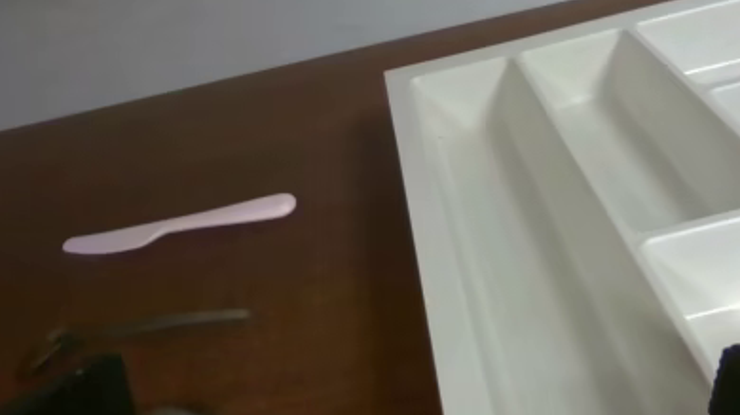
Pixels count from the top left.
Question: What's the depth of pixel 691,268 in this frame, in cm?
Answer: 26.4

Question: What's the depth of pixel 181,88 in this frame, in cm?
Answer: 62.9

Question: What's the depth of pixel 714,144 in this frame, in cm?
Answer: 31.2

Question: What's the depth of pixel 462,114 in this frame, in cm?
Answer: 43.4

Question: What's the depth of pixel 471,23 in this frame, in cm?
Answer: 58.3

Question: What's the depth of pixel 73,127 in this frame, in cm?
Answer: 62.2

